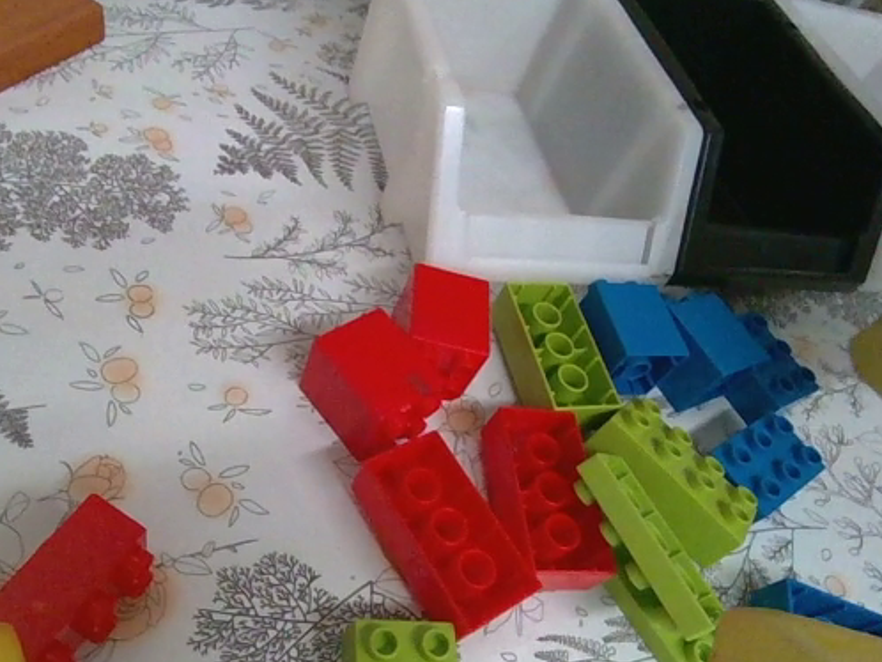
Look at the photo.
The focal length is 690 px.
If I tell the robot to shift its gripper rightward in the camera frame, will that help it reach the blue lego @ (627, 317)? yes
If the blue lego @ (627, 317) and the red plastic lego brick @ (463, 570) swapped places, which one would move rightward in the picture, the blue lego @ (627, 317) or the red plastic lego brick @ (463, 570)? the red plastic lego brick
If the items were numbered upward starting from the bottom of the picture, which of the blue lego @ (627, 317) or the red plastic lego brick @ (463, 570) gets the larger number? the blue lego
